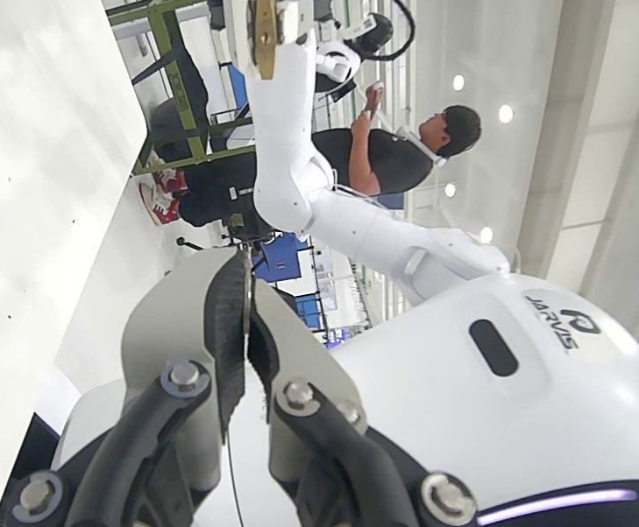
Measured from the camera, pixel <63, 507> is 2.5 inches away.
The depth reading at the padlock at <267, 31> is 9.8 inches.
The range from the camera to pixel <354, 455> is 3.0 inches.
